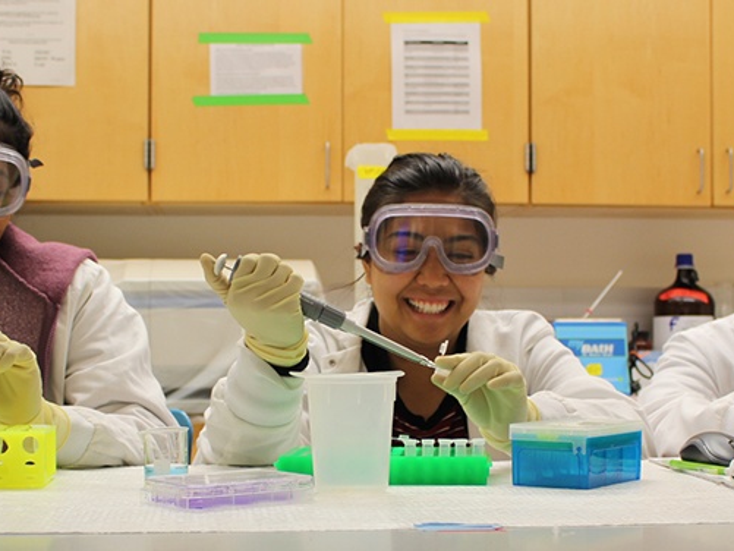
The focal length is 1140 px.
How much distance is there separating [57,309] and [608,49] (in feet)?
6.46

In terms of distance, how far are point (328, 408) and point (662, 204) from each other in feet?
7.62

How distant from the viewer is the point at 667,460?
4.83 ft

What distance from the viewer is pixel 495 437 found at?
150 cm

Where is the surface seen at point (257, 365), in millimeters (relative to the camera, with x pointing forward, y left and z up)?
(1514, 145, -119)

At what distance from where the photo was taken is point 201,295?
2878 mm

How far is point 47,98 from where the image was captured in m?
3.15

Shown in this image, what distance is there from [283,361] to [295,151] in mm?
1767

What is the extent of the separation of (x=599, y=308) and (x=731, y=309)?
42 centimetres

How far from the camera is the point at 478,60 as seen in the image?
324 centimetres

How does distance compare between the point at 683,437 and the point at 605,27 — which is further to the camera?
the point at 605,27

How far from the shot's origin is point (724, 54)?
130 inches

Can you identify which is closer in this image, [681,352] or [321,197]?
[681,352]

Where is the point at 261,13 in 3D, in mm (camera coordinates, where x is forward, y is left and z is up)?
(3194, 295, 730)

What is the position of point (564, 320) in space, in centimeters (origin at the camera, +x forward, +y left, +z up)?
(326, -57, -13)

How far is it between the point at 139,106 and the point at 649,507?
2.40 m

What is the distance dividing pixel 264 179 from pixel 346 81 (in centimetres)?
36

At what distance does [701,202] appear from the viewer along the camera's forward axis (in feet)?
10.8

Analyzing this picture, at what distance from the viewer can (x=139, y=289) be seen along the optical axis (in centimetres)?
289

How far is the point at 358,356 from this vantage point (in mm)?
1886

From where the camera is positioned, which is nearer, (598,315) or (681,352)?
(681,352)
